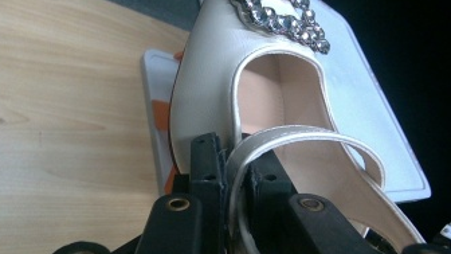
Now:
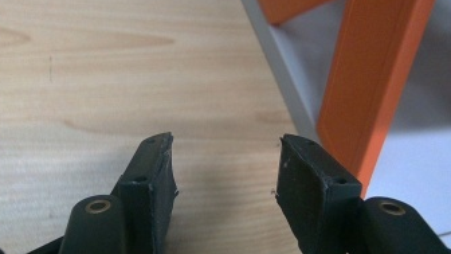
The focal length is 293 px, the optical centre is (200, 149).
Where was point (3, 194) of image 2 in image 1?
[19, 204]
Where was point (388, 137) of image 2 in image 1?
hidden
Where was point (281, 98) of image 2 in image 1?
[154, 167]
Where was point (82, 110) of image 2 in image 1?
[56, 165]
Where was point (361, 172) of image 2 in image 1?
hidden
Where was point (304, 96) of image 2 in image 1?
[163, 169]
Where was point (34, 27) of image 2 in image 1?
[31, 112]
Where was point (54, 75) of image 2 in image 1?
[42, 144]
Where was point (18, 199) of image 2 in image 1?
[26, 207]
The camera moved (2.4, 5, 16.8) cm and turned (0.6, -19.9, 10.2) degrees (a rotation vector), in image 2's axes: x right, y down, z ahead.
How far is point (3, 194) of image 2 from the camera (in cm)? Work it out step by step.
Match in image 1: (19, 204)
Lens distortion: small
Corrected for the turn = (19, 204) rotated by (-0.6, 19.9, -10.2) degrees = (149, 219)
Shift in x = 149 - 3 = 146 px
Pixels from centre = 149 - 200 = -51 px
Depth = (focal length * move right - pixels from centre * move ahead) / shift = (293 * 2.4 - (-51) * 16.8) / 146 = (703.2 - (-856.8)) / 146 = 1560 / 146 = 10.7 cm
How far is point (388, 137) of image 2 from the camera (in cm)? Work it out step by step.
Match in image 1: hidden, so can't triangulate
Depth by eye ≈ 15.4 cm
